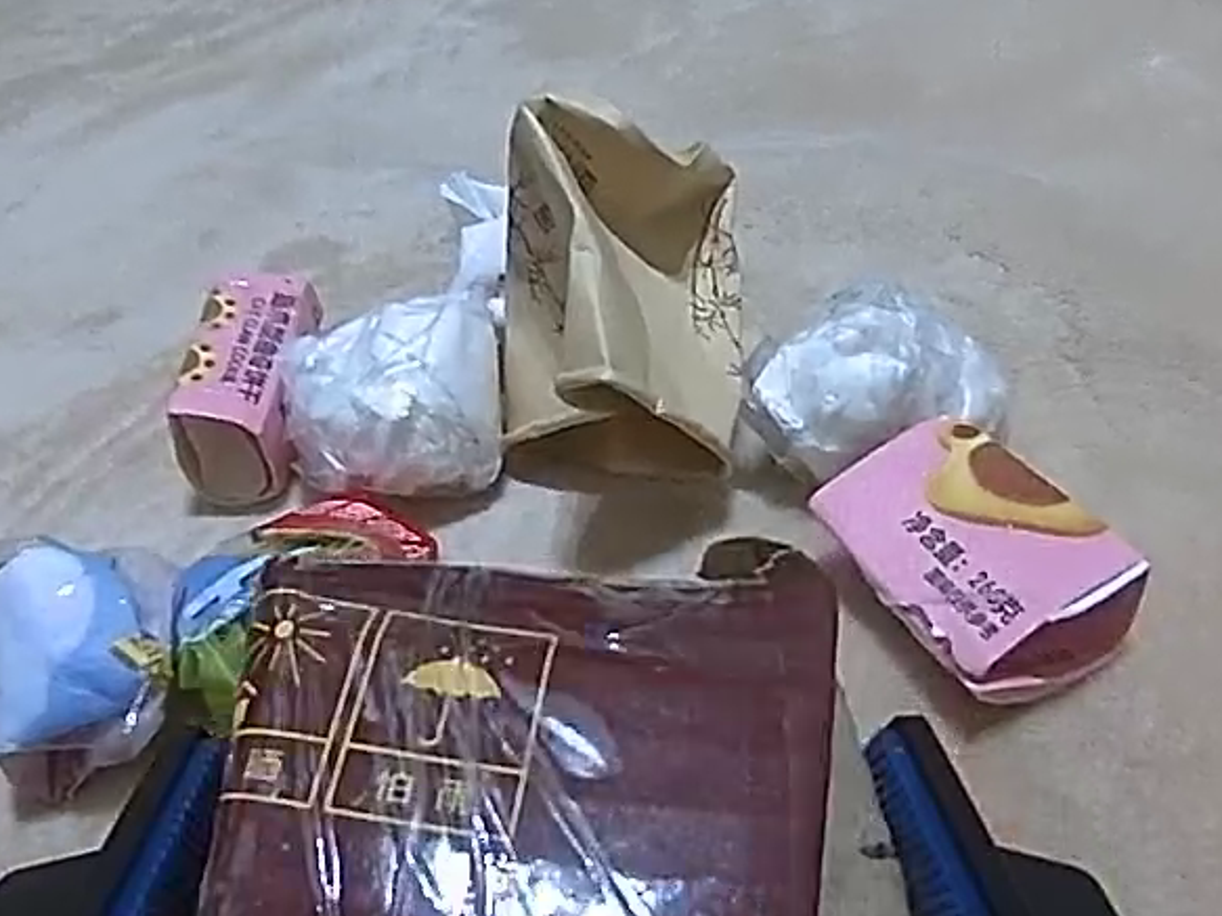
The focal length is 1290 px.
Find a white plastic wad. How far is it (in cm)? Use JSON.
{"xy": [393, 405], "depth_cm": 28.6}
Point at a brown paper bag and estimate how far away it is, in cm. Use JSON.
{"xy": [623, 328], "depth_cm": 26.2}
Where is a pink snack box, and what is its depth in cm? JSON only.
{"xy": [979, 579], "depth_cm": 22.4}
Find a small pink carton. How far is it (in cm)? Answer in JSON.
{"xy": [248, 386], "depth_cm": 31.0}
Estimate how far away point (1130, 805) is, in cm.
20.2
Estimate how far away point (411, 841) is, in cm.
9.7
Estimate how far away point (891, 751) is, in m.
0.106
